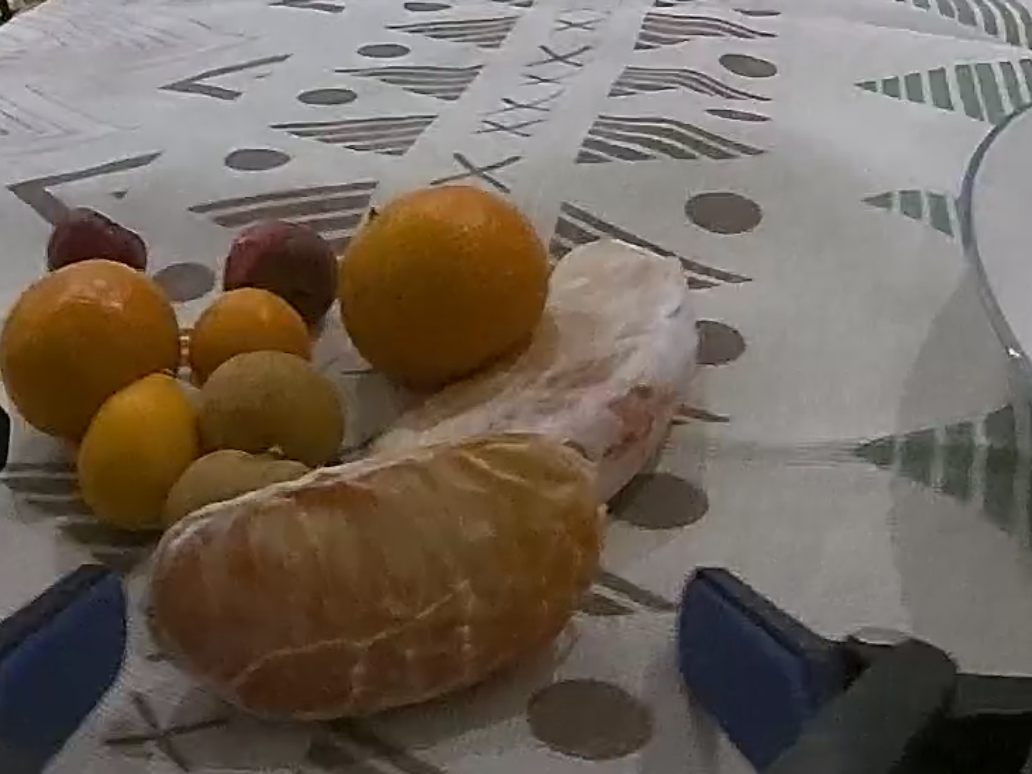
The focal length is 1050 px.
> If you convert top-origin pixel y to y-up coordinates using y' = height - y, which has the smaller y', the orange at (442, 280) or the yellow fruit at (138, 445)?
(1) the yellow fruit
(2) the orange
1
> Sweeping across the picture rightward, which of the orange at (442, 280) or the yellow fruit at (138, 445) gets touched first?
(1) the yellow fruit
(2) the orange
1
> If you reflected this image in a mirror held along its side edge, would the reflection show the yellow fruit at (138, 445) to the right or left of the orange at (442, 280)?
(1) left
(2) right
2
